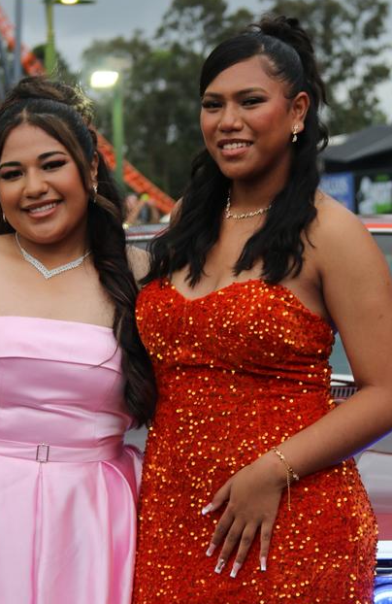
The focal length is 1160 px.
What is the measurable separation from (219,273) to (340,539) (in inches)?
23.0

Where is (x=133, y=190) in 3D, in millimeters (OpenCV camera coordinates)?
(-2519, -4475, 46560)

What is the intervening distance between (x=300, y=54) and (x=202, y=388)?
0.74 meters

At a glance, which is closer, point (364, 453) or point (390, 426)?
point (390, 426)

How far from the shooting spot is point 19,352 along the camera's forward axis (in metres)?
2.39

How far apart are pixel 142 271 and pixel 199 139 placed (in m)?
63.3

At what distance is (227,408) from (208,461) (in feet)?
0.37

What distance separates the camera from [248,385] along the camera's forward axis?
2.29m

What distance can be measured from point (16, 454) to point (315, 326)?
68 centimetres

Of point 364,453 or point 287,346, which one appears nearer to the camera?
point 287,346

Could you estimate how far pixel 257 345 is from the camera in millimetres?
2251

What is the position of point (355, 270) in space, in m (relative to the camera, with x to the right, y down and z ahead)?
(0.31, -0.06, 2.27)

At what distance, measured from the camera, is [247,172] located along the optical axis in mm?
2391

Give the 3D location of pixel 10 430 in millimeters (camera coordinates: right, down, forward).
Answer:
(-387, 268, 2412)

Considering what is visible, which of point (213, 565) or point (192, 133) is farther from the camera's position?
point (192, 133)

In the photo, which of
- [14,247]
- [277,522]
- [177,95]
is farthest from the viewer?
[177,95]

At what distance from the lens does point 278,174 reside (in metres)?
2.44

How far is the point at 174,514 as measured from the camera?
2324mm

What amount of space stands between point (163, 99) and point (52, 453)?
203ft

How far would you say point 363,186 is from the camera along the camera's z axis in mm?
31123

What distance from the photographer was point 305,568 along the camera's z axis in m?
2.22

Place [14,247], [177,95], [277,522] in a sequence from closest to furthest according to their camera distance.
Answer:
[277,522]
[14,247]
[177,95]

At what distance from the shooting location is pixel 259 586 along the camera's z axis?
2233 millimetres
